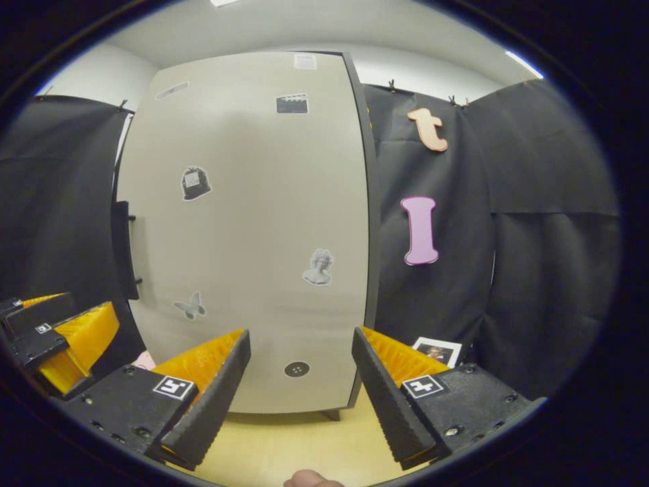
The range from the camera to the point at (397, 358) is 4.0 inches.
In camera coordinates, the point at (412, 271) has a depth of 25.4 inches.
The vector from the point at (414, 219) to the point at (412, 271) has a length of 7.2 inches.
